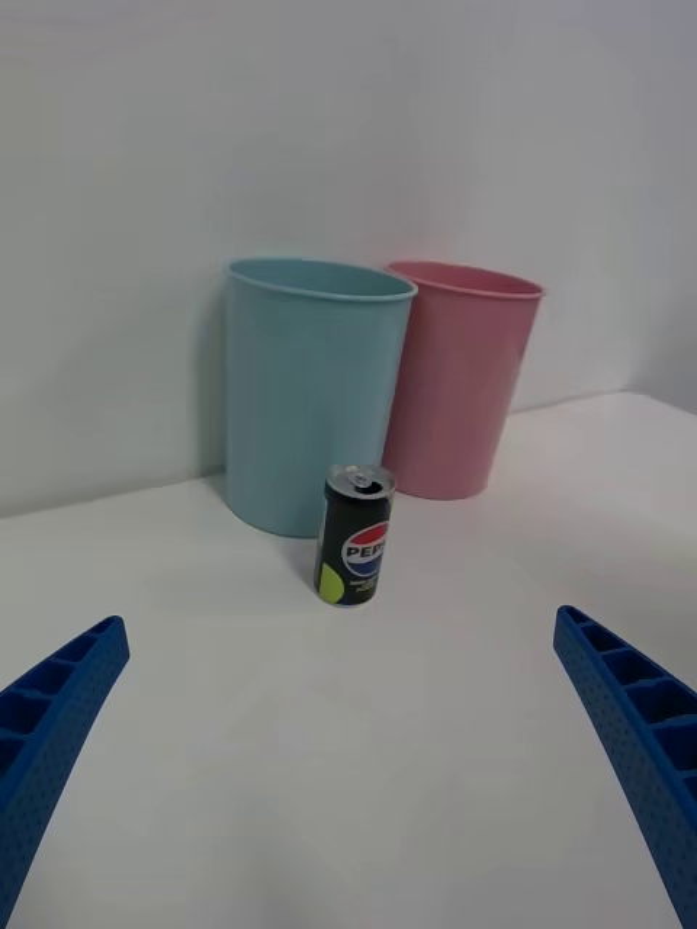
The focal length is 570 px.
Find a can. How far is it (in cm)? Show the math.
Location: (353, 536)
Endpoints: (345, 607), (362, 466)
Apparent span = sqrt((362 - 345)**2 + (607 - 466)**2) = 142 px
Actual span ~ 11.1 cm
Distance = focal length * actual span / apparent span = 570 * 11.1 / 142 = 44.6 cm
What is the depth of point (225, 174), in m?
0.485
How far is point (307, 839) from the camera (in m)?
0.281
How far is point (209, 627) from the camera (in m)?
0.412
